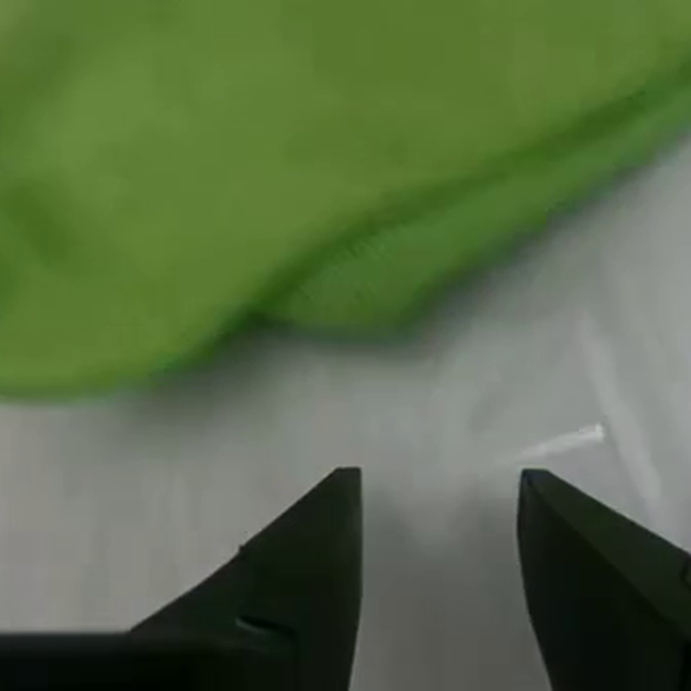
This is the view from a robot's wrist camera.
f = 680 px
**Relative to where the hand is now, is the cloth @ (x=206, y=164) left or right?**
Left

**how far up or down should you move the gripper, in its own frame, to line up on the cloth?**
46 millimetres up

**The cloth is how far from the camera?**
152 millimetres

